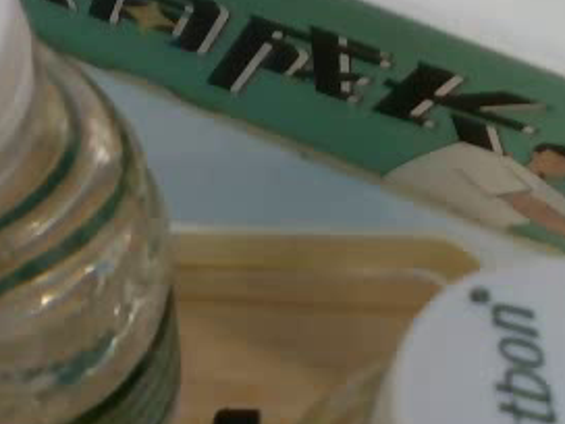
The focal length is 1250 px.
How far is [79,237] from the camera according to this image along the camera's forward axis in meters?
0.18

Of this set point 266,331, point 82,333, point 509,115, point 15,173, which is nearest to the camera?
point 15,173

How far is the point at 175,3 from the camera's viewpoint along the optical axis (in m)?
0.30

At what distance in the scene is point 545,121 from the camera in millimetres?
282

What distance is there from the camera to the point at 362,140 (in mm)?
326

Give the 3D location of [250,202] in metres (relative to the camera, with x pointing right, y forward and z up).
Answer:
(-0.009, 0.336, 0.003)

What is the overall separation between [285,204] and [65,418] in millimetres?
136

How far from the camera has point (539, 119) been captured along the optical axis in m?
0.28

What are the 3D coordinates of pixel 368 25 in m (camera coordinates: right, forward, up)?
(0.019, 0.277, 0.040)

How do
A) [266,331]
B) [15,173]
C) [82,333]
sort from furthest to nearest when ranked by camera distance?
[266,331], [82,333], [15,173]

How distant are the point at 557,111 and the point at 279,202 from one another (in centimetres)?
8.7

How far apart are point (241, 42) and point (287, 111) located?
0.094ft

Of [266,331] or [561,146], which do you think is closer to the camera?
[561,146]

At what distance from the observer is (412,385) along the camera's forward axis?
126mm

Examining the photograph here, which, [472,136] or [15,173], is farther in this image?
[472,136]

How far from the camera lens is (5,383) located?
0.19m

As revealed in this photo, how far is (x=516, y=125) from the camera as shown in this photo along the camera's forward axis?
28.8cm

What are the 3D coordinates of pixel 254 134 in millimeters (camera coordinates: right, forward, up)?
(-8, 344, 21)

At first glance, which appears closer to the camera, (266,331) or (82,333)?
(82,333)

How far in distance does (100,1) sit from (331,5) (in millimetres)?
72

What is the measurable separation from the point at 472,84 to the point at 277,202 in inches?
2.95

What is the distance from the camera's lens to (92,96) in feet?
0.59

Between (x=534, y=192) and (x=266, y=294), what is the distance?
0.07m
